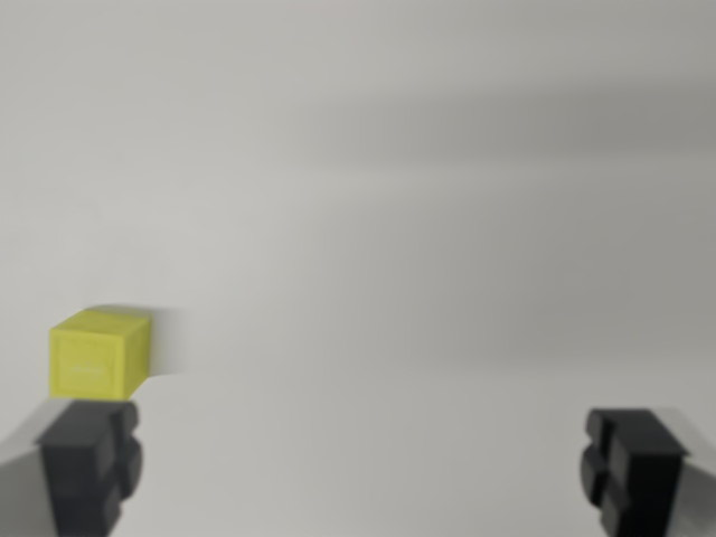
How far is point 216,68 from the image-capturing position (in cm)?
43.1

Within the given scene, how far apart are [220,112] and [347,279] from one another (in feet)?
0.53

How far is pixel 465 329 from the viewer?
474 mm

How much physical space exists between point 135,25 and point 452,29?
0.24m

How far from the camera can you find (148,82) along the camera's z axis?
1.414ft

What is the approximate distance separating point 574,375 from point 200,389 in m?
0.32

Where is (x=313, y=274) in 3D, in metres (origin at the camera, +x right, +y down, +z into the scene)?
(-0.043, 0.004, 0.462)

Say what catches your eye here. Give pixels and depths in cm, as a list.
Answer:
- small yellow cube [99, 355]: 41.8 cm

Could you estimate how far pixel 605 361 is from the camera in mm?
483

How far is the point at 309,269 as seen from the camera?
0.46m

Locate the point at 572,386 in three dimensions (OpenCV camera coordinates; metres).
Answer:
(0.175, 0.099, 0.486)

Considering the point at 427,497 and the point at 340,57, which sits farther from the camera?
the point at 427,497

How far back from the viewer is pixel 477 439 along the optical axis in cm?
49.3

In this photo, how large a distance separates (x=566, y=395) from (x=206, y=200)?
0.34 metres

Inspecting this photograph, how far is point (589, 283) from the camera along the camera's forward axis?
0.47 meters

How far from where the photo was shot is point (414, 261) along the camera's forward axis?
46.2 cm

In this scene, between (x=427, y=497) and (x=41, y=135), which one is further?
(x=427, y=497)
